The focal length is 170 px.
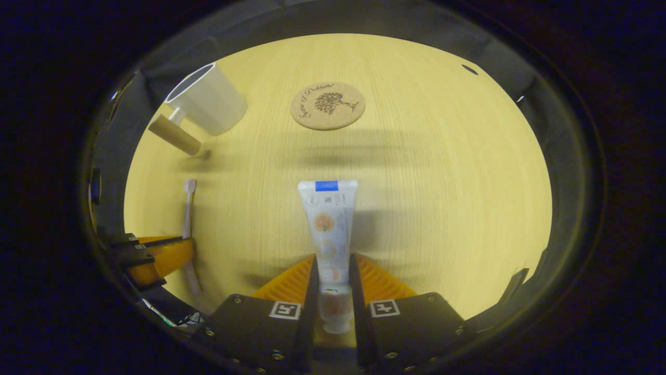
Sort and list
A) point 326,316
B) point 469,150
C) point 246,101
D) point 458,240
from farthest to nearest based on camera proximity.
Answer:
point 246,101 → point 469,150 → point 458,240 → point 326,316

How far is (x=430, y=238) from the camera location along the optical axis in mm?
135

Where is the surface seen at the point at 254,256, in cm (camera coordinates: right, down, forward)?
(-7.7, 7.0, 13.7)

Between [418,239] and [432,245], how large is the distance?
0.062 feet

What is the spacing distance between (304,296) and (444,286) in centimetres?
14.9

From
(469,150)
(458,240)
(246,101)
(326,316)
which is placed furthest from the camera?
(246,101)

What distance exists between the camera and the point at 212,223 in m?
0.145

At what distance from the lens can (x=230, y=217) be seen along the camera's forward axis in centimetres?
14.6

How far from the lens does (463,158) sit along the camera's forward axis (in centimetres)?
15.0

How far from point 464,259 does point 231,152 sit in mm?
296

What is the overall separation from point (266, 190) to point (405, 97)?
211 mm

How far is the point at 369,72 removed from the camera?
186mm

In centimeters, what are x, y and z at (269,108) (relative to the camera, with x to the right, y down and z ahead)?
(-8.1, -11.9, 17.5)

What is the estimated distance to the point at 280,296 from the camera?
80mm

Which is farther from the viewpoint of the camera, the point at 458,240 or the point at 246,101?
the point at 246,101

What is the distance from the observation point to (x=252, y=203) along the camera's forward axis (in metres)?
0.148

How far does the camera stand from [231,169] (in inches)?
6.21

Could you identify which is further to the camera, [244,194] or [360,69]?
[360,69]

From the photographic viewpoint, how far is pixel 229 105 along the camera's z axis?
142 millimetres

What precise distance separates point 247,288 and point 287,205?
0.112 metres

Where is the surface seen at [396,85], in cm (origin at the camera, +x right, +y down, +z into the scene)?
(8.7, -16.9, 17.8)

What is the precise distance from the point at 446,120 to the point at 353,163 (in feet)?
0.487
